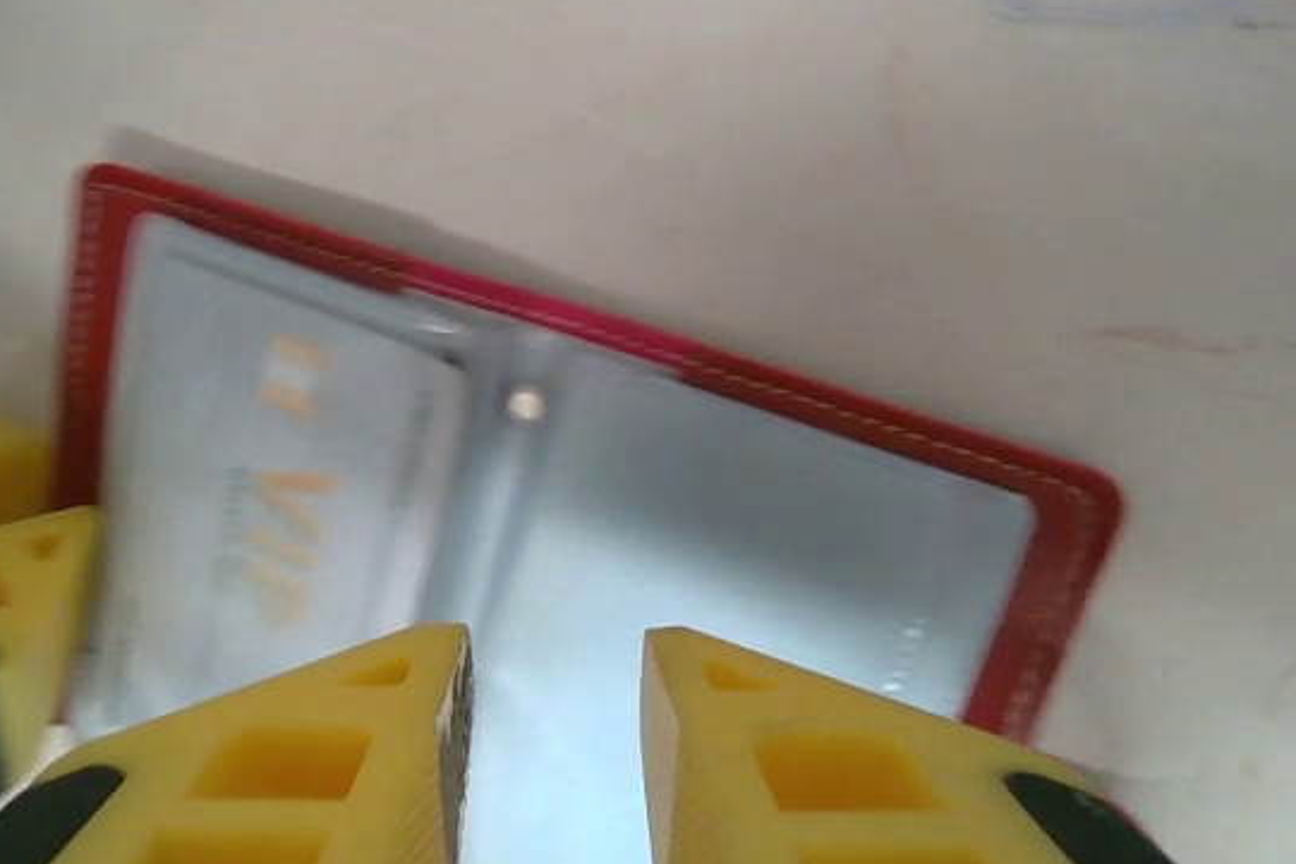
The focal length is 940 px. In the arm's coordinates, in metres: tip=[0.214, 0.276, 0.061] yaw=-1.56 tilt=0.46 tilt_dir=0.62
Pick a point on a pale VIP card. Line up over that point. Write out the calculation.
Pale VIP card: pixel (286, 434)
Where the gripper would land: (639, 536)
Offset right in the picture: about -0.055 m
Offset up in the picture: about 0.013 m
Picture right, in the arm's axes = (cos(yaw), sin(yaw)) = (cos(-1.56), sin(-1.56)) = (0.011, -1.000)
Picture up, in the arm's axes = (-sin(yaw), cos(yaw)) = (1.000, 0.011)
Move = offset right * picture right + offset up * picture up = -0.055 * (0.011, -1.000) + 0.013 * (1.000, 0.011) = (0.012, 0.055) m
Target = tip + move = (0.214, 0.276) + (0.012, 0.055) = (0.226, 0.331) m
Distance to move = sqrt(0.012^2 + 0.055^2) = 0.056 m
Lined up to begin with (within 0.02 m)? 0.056 >= 0.02, so no
